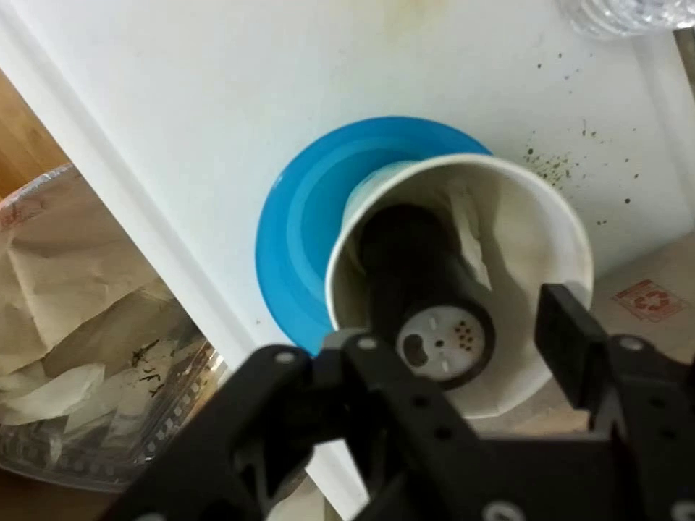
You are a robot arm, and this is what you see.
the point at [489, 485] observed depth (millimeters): 73
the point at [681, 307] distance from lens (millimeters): 246
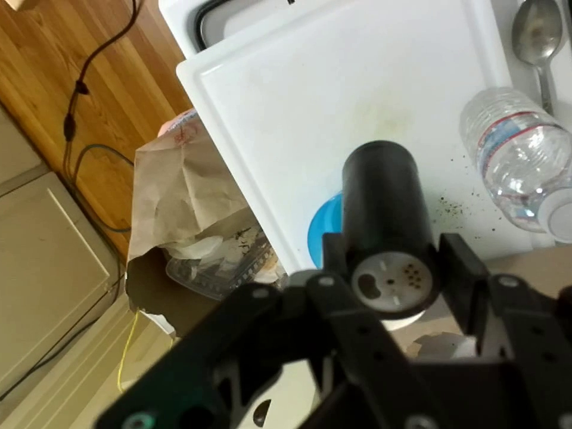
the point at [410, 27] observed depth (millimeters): 376
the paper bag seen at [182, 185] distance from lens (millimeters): 719
